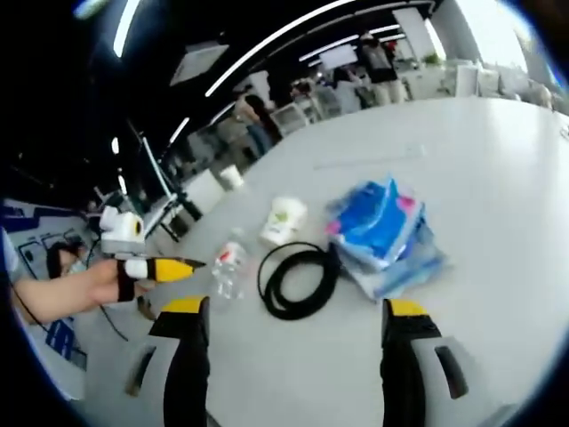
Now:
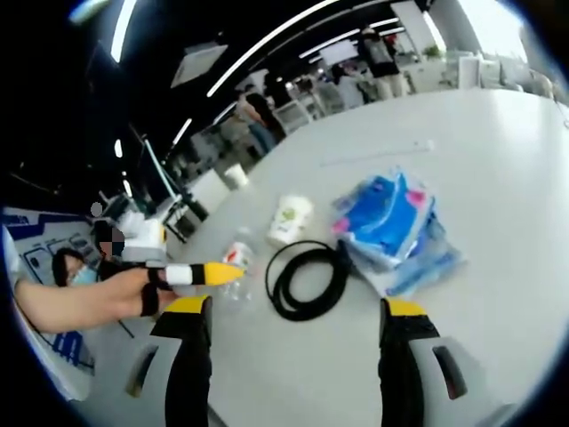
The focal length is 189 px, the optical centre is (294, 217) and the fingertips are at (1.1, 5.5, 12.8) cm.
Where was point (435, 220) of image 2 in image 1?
[424, 224]
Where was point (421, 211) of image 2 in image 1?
[411, 215]
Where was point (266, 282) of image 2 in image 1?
[258, 282]
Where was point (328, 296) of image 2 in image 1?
[318, 296]
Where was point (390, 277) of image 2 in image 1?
[378, 279]
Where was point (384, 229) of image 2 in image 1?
[374, 233]
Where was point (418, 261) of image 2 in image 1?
[406, 263]
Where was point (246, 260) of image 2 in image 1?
[239, 260]
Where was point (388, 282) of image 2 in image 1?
[377, 283]
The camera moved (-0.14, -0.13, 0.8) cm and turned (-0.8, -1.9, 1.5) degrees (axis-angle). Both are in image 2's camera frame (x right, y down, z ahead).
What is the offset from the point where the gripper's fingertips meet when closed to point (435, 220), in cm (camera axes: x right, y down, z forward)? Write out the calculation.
Same point in image 1: (424, 224)
Lens distortion: too large to triangulate
Estimated depth ≈ 19.4 cm
Right of the camera ≈ 18.2 cm
Down from the camera ≈ 0.3 cm
Offset = (right, down, depth) - fingertips = (18.2, 0.3, 19.4) - (1.1, 5.5, 12.8) = (17.1, -5.2, 6.6) cm
Is that point where the fingertips would close? no
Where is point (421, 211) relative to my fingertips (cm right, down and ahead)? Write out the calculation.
Same point in image 1: (411, 215)
Lens distortion: too large to triangulate
Estimated depth ≈ 20.8 cm
Right of the camera ≈ 16.9 cm
Down from the camera ≈ -0.8 cm
Offset = (right, down, depth) - fingertips = (16.9, -0.8, 20.8) - (1.1, 5.5, 12.8) = (15.8, -6.3, 8.0) cm
Is that point where the fingertips would close? no
